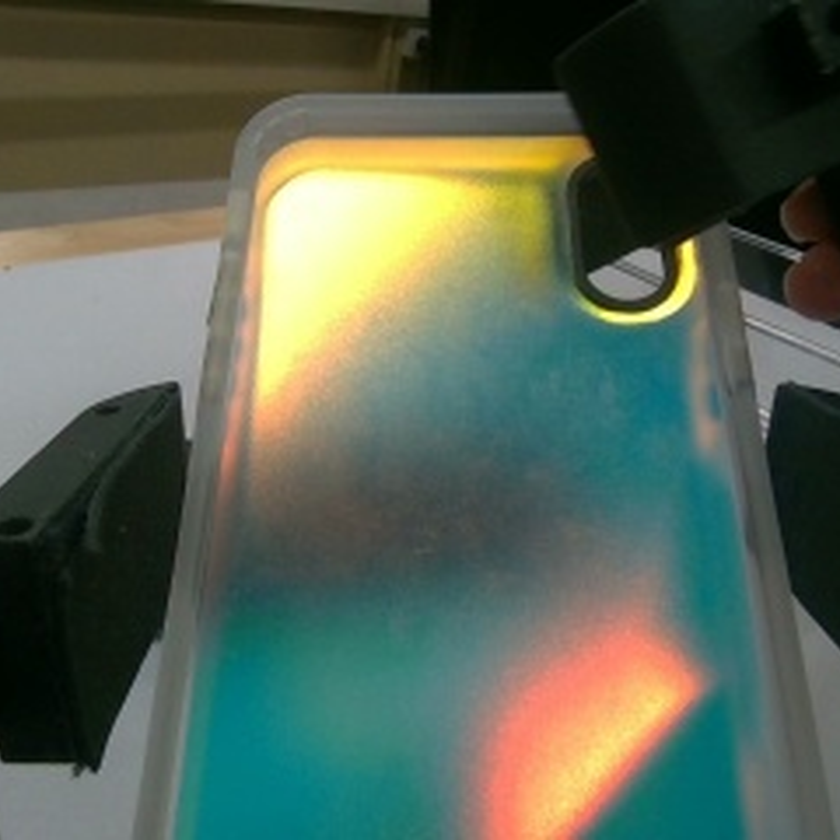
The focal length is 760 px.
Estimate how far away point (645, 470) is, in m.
0.086
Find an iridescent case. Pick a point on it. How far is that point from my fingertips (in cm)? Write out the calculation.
Where the fingertips would meet: at (463, 433), depth ≈ 11.2 cm
Iridescent case: at (481, 642), depth ≈ 8.1 cm
Ahead = object depth - fingertip depth = 8.1 - 11.2 = -3.1 cm
Right of the fingertips ≈ -0.1 cm
Down from the fingertips ≈ 2.2 cm
Straight-line distance = √(ahead² + right² + down²) = √((-3.1)² + (-0.1)² + 2.2²) = 3.8 cm
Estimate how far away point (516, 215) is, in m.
0.099
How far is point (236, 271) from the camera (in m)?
0.096
